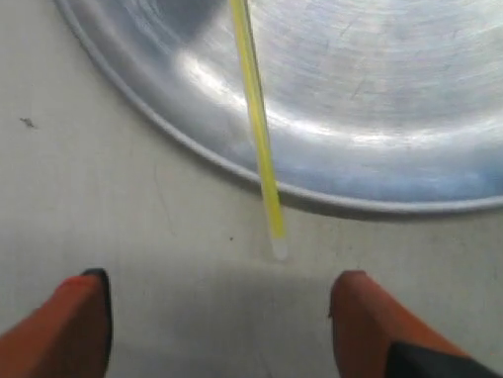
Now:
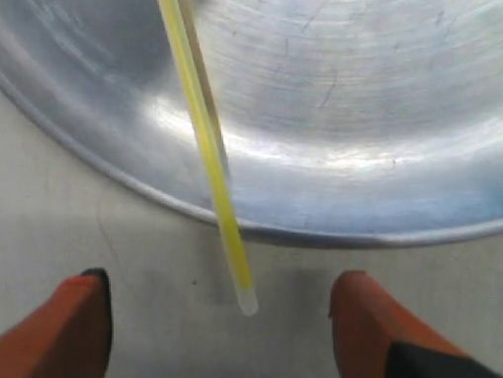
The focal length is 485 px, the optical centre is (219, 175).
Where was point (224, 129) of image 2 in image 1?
[268, 108]
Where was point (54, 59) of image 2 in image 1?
[137, 40]
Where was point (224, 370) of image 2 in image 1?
[246, 318]
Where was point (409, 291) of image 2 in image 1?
[413, 260]
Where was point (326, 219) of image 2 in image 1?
[348, 188]
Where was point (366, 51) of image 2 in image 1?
[393, 55]
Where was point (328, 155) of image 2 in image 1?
[354, 137]
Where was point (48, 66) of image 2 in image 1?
[132, 45]
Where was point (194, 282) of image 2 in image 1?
[228, 238]
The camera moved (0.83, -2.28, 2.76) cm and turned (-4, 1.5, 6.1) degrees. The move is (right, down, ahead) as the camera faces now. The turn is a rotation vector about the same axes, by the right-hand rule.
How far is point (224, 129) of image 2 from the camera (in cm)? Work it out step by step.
In image 1: (268, 108)
Lens distortion: small
Corrected for the turn = (268, 108) rotated by (4, -1.5, -6.1) degrees = (246, 69)
Shift in y = 69 - 129 = -60 px
Pixels from centre = 69 - 175 = -106 px
Depth = (focal length × move down - pixels from centre × move ahead) / shift = (485 × (-2.28) - (-106) × 2.76) / (-60) = (-1105.8 - (-292.56)) / (-60) = -813.24 / (-60) = 13.6 cm
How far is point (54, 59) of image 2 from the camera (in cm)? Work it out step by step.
In image 1: (137, 40)
Lens distortion: small
Corrected for the turn = (137, 40) rotated by (4, -1.5, -6.1) degrees = (106, 13)
Shift in x = 106 - 54 = 52 px
Pixels from centre = 106 - 219 = -113 px
Depth = (focal length × move right - pixels from centre × move ahead) / shift = (485 × 0.83 - (-113) × 2.76) / 52 = (402.55 - (-311.88)) / 52 = 714.43 / 52 = 13.7 cm
